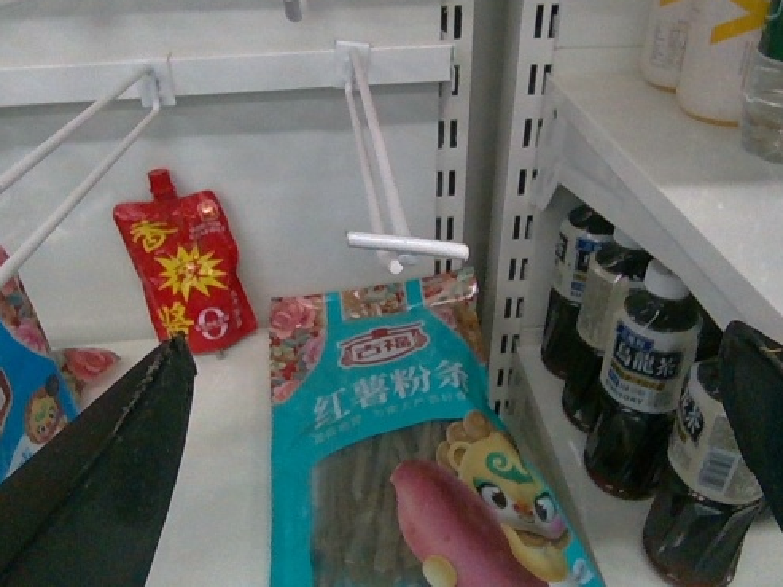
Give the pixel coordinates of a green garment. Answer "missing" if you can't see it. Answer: missing
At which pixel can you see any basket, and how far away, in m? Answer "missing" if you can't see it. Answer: missing
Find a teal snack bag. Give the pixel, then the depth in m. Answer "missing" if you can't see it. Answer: 389,462, 0.440 metres
